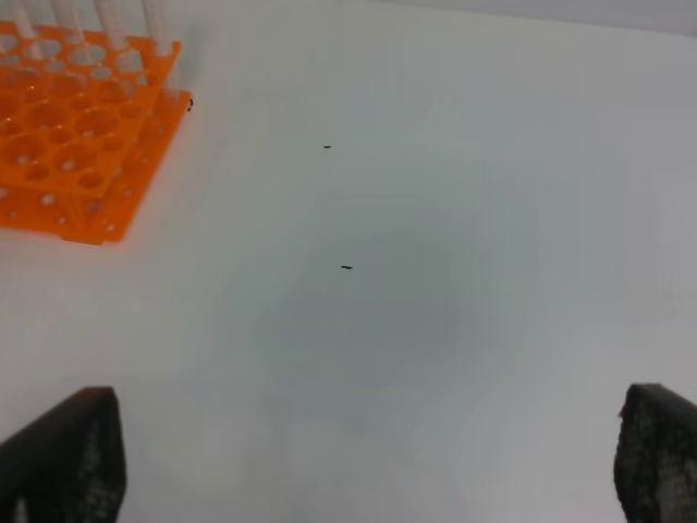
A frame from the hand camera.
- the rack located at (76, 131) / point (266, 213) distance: 5.6 inches
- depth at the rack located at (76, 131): 18.5 inches
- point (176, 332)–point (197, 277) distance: 1.8 inches
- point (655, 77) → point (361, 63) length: 10.9 inches
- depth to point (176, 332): 17.0 inches
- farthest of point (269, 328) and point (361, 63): Point (361, 63)
